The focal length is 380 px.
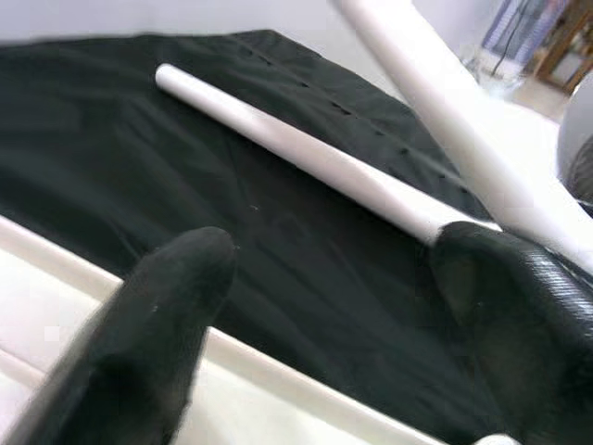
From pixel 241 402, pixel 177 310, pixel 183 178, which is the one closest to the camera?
pixel 177 310

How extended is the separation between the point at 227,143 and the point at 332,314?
177 mm

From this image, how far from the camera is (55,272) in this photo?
7.40 inches

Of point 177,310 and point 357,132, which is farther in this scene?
point 357,132

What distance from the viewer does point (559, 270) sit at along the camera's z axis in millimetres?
64

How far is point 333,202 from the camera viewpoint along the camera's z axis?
0.310 metres

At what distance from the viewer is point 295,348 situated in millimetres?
209

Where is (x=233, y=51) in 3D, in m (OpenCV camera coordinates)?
(-0.080, -0.215, 0.468)

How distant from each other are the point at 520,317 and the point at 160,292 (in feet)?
0.208

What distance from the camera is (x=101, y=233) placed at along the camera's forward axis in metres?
0.224

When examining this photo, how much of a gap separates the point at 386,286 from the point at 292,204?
96 millimetres

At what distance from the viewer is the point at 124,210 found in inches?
9.56

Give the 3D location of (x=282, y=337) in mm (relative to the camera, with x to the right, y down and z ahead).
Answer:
(-9, 66, 212)

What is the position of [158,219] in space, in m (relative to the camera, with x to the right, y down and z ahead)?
(-0.092, -0.002, 0.246)

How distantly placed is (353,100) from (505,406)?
1.485 ft

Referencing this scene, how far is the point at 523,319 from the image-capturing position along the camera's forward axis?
0.064m

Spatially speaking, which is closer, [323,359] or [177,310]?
[177,310]

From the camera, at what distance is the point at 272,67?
0.474m

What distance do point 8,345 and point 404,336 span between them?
208 mm

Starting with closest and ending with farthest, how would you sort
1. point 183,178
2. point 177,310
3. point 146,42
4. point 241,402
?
point 177,310
point 241,402
point 183,178
point 146,42

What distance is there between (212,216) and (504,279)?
0.217 m

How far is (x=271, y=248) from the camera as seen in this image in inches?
10.21

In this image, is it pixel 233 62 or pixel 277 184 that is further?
pixel 233 62
